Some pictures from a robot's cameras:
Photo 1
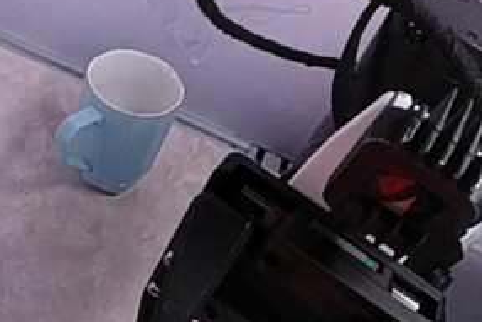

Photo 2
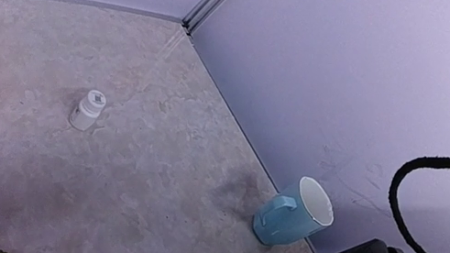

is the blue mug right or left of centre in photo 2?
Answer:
right
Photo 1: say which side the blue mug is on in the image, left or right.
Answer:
left
